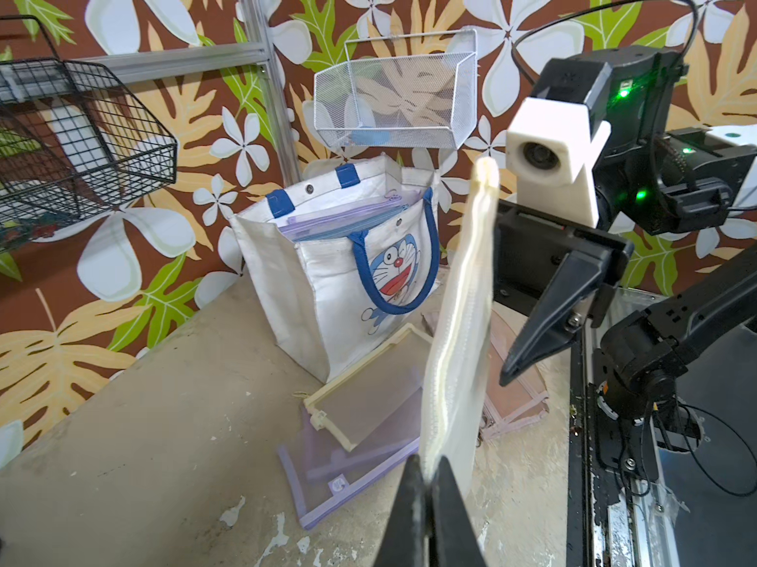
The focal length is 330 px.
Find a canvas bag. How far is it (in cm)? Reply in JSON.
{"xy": [335, 312], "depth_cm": 47.1}
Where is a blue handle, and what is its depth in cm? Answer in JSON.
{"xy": [358, 237], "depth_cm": 41.2}
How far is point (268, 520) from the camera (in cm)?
38.5
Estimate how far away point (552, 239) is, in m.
0.20
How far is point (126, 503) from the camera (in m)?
0.40
